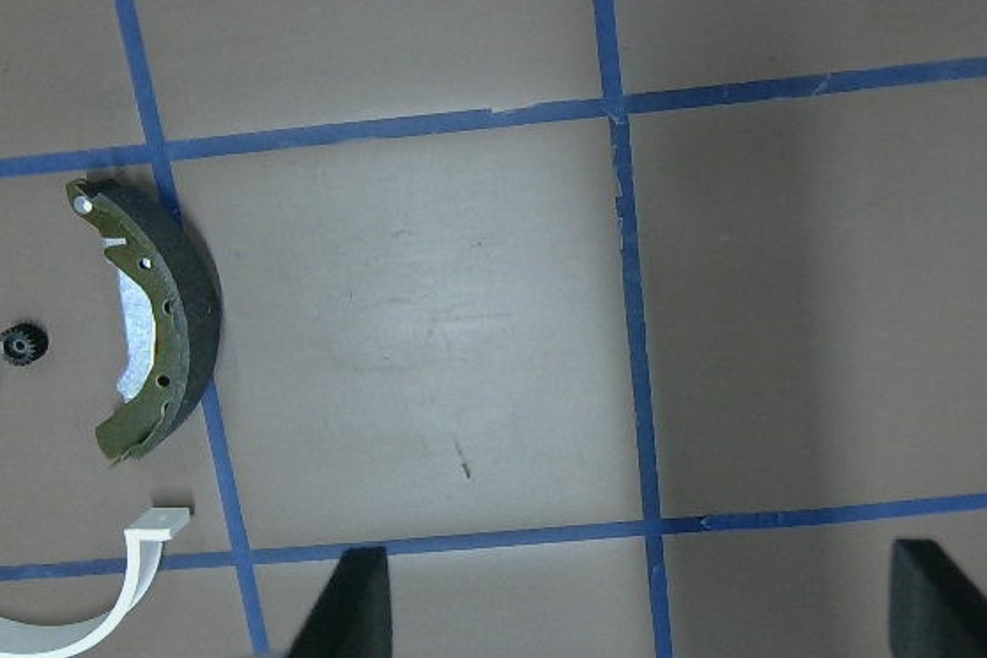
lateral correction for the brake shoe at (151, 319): left by 0.237 meters
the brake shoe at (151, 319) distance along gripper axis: 0.274 meters
